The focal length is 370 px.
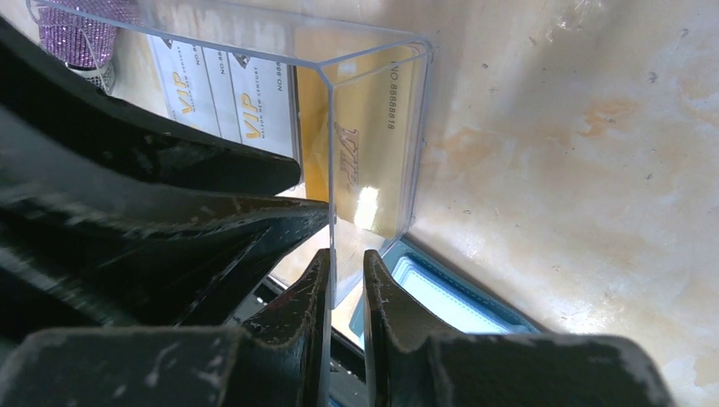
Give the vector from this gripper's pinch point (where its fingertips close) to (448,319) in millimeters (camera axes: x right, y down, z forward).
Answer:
(48, 36, 32)

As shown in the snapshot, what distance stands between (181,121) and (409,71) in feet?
0.591

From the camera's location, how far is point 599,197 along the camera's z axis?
0.125 meters

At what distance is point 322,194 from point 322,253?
56 millimetres

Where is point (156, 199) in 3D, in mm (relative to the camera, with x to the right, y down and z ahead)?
(-50, -2, 90)

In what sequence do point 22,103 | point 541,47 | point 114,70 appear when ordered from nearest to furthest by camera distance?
point 22,103, point 541,47, point 114,70

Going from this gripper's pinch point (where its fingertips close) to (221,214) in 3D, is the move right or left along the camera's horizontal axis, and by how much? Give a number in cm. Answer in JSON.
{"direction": "left", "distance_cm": 3.6}

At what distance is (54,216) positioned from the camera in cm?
6.2

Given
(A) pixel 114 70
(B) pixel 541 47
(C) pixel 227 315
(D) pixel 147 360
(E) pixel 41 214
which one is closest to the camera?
(D) pixel 147 360

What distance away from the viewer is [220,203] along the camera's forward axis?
110mm

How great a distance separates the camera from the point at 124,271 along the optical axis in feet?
0.318

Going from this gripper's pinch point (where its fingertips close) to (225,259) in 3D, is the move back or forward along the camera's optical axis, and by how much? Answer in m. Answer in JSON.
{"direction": "back", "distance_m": 0.026}

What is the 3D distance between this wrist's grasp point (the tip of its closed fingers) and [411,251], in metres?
0.048

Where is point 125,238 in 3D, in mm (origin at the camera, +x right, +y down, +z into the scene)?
(-50, 7, 78)

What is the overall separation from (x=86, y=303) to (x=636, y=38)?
155 mm

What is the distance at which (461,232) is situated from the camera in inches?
6.57

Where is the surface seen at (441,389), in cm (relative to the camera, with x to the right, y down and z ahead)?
(0.7, 1.6, 3.2)

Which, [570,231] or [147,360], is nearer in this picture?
[147,360]

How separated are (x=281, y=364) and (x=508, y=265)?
0.455 feet

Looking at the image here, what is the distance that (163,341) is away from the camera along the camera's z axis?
0.032m

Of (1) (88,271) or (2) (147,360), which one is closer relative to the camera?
(2) (147,360)

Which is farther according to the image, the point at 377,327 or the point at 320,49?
the point at 320,49

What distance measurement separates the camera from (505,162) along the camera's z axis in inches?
5.50

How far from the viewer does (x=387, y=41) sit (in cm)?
14.2

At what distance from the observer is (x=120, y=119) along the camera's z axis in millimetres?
107

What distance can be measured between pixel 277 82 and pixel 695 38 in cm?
15.1

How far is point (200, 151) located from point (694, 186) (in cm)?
15.9
